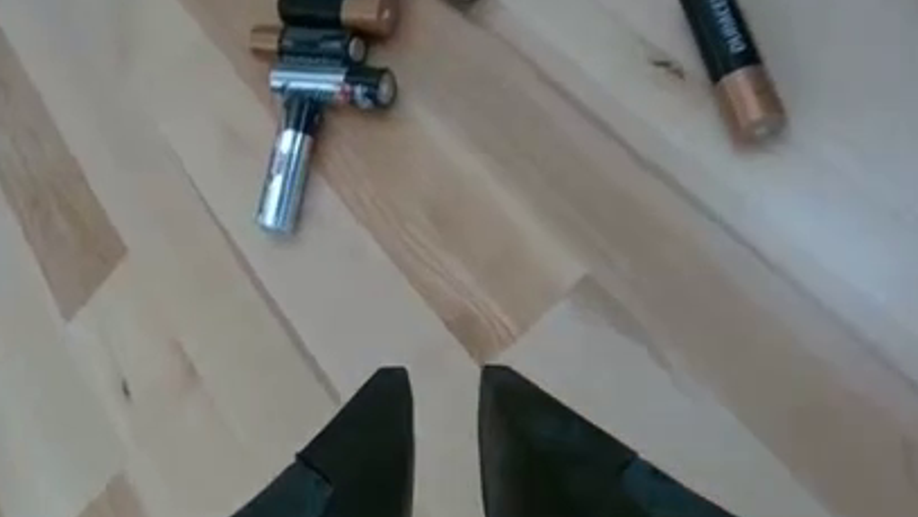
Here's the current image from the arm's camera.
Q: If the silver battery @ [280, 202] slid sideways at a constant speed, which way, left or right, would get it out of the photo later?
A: right
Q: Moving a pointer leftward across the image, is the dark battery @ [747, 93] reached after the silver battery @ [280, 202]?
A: no
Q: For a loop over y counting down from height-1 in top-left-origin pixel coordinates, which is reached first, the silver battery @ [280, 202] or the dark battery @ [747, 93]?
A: the silver battery
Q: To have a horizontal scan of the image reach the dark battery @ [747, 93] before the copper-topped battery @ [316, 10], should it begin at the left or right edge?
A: right
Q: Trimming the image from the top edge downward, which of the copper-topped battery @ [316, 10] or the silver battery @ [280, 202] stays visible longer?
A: the silver battery
